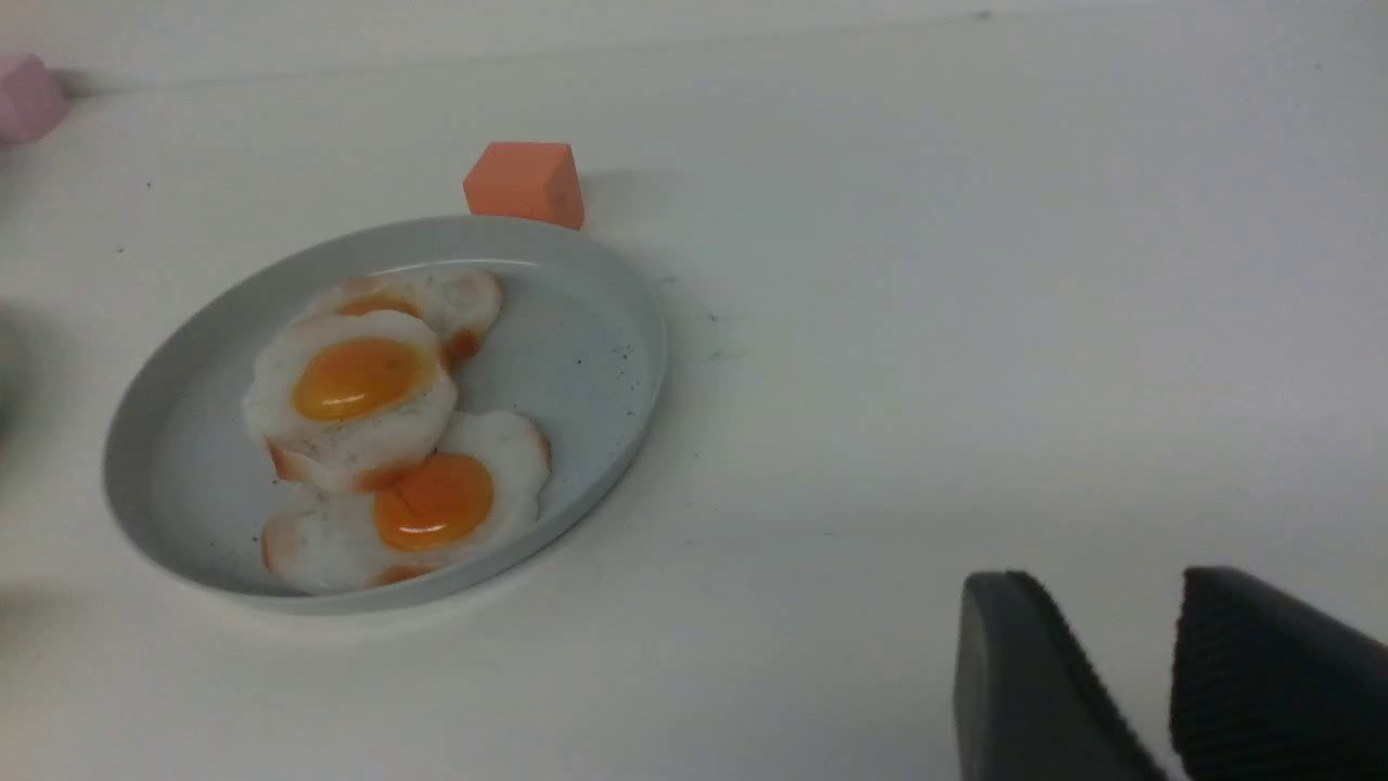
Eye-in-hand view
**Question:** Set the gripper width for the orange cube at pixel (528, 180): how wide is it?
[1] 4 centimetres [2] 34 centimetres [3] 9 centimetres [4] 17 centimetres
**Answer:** [1] 4 centimetres

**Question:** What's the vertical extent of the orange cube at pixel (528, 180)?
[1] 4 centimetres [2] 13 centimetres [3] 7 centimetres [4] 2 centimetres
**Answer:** [1] 4 centimetres

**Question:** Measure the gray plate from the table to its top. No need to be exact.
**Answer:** 2 centimetres.

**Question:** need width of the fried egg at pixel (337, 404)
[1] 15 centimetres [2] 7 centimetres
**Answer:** [2] 7 centimetres

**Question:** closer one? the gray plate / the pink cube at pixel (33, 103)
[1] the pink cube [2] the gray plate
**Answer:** [2] the gray plate

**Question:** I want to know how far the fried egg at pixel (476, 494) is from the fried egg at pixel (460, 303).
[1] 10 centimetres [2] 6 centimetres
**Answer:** [1] 10 centimetres

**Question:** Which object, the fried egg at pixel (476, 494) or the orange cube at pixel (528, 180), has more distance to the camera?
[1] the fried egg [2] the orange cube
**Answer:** [2] the orange cube

